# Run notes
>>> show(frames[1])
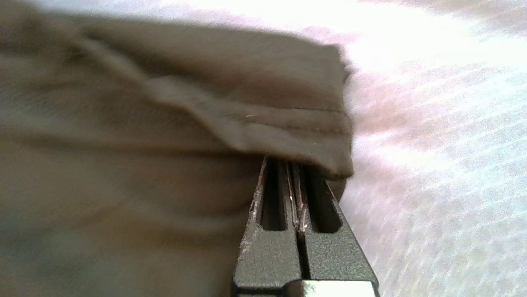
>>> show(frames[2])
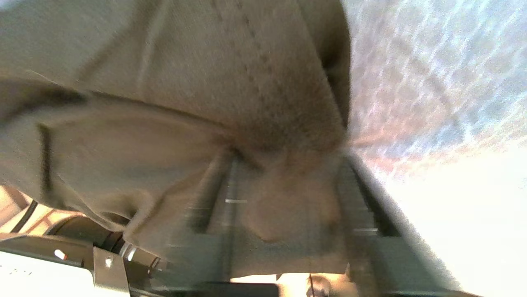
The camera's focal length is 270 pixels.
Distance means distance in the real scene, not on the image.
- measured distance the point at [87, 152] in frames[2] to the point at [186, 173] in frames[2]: 54 mm
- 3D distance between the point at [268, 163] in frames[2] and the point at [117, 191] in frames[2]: 88 mm
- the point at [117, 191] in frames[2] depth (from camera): 144 mm
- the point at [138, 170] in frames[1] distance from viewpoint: 147 mm
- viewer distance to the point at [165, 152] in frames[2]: 130 mm
